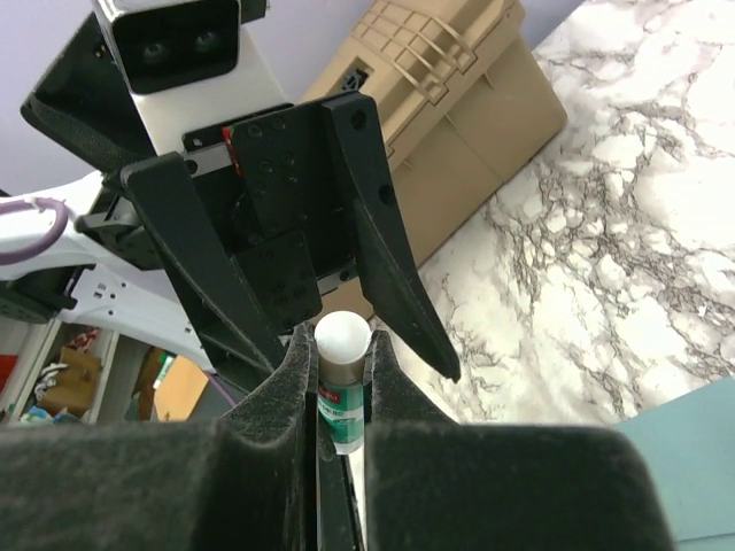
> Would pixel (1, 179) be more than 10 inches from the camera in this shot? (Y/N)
Y
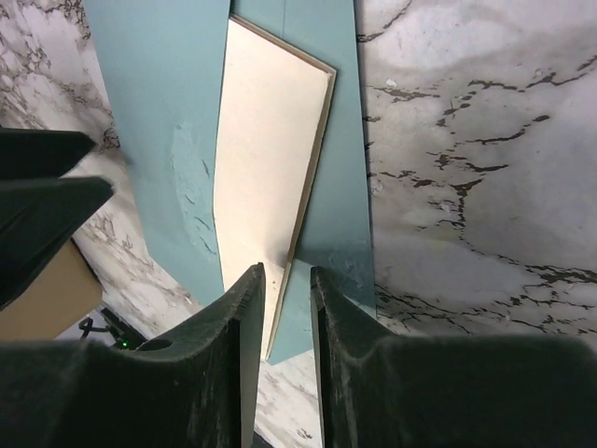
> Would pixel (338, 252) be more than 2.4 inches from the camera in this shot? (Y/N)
Y
